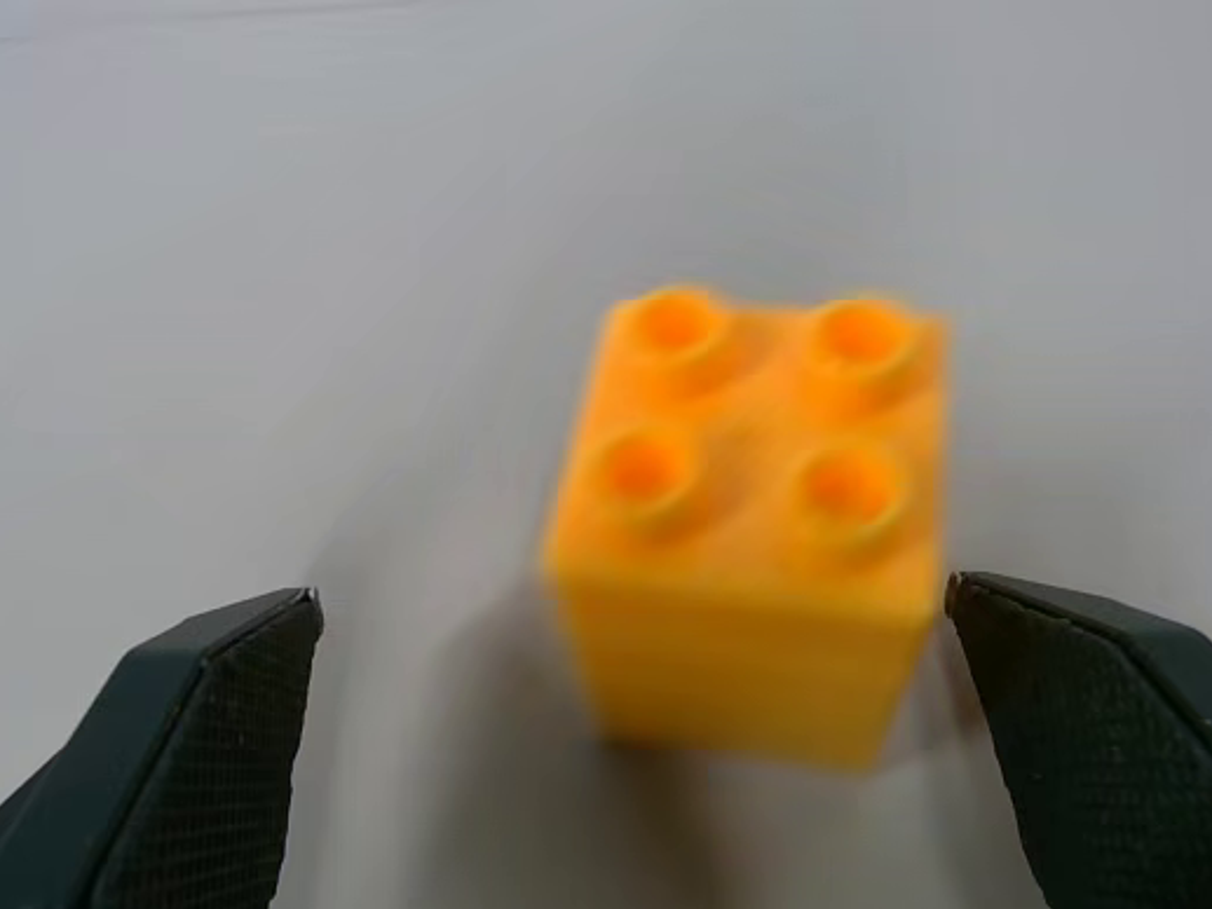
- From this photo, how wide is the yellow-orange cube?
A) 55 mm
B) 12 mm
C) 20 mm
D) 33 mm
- D
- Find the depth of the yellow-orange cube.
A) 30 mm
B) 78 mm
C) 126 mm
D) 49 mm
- B
